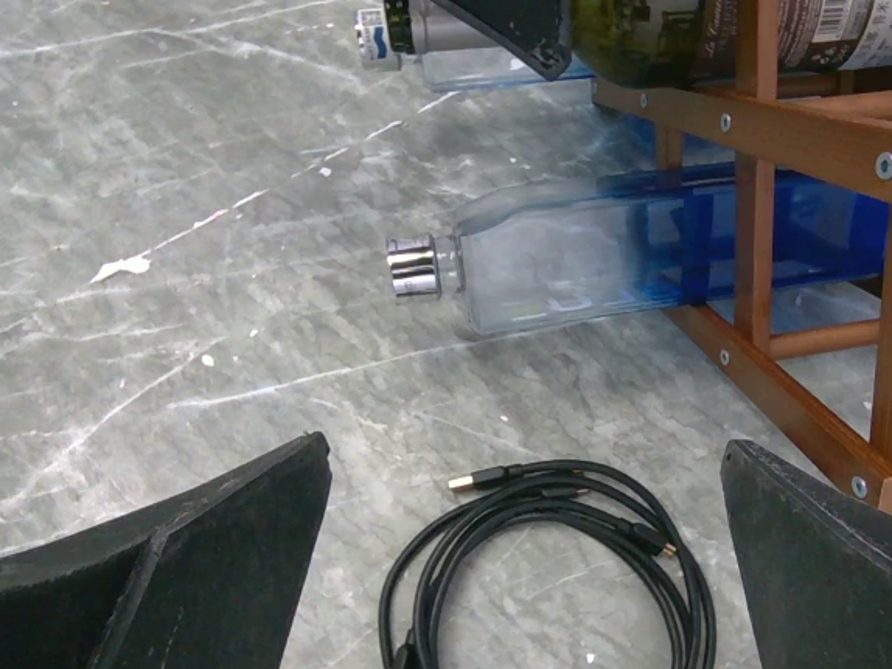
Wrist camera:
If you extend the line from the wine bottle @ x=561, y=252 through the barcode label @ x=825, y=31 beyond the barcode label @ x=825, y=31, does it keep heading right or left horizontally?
Right.
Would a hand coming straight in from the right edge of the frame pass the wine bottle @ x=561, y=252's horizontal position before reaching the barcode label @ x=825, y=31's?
No.
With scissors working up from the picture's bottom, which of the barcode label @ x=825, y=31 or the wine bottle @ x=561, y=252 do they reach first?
The wine bottle.
